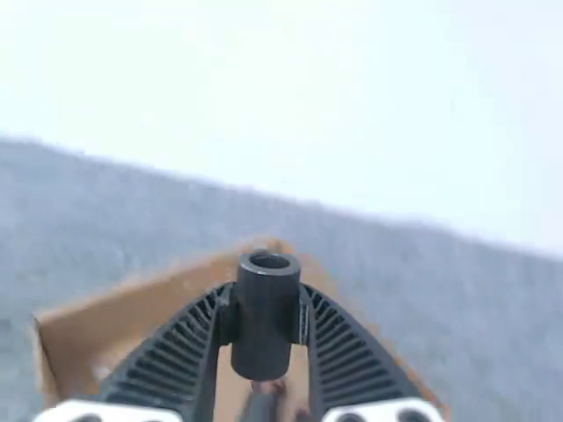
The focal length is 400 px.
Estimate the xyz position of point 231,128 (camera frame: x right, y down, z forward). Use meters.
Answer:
(-0.051, -0.073, 0.348)

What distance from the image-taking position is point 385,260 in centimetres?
34.4

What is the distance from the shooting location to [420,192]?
362 millimetres

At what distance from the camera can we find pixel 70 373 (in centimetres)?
21.1

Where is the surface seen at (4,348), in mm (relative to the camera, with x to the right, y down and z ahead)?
(-160, 77, 222)

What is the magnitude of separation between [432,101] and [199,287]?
0.228m

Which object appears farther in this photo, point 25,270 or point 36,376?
point 25,270

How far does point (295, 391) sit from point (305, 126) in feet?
0.684

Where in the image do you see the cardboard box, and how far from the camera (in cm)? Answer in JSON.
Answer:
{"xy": [106, 330], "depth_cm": 21.6}

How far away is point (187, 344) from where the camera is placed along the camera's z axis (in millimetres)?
92

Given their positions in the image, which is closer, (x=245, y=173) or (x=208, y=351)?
(x=208, y=351)

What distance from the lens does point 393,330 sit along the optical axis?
0.299m

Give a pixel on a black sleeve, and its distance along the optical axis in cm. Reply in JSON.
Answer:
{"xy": [263, 317], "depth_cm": 11.2}

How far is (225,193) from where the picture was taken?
1.244 feet

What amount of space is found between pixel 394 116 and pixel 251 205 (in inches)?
5.85

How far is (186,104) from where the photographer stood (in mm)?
340

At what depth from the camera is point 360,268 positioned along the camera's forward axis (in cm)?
32.8

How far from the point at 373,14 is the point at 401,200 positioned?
0.526 ft

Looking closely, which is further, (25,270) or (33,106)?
(33,106)
